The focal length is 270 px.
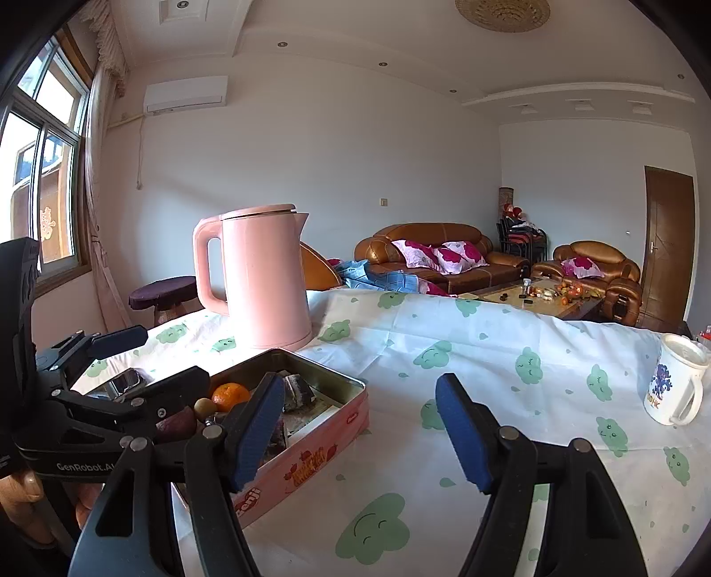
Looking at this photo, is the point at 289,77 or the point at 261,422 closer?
the point at 261,422

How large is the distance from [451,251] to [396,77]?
2.38 metres

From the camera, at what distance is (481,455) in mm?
69

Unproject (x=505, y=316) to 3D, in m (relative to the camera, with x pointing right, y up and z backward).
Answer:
(0.233, -0.017, -0.391)

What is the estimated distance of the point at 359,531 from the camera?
5.85 inches

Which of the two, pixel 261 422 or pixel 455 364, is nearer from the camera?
pixel 261 422

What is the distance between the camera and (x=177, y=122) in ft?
5.38

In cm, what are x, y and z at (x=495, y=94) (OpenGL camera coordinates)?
(193.9, 300.5, -263.7)

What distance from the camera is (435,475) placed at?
197 mm

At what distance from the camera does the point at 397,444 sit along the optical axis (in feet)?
0.78

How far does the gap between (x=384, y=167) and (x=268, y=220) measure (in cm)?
289.2

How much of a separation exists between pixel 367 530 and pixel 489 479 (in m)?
0.15

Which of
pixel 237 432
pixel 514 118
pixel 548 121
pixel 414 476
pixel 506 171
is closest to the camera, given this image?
pixel 237 432

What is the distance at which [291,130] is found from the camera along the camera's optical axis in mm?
2219

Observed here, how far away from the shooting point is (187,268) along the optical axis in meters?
2.10

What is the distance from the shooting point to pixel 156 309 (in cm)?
163.2

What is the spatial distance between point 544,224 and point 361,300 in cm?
433.6

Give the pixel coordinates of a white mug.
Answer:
(676, 382)
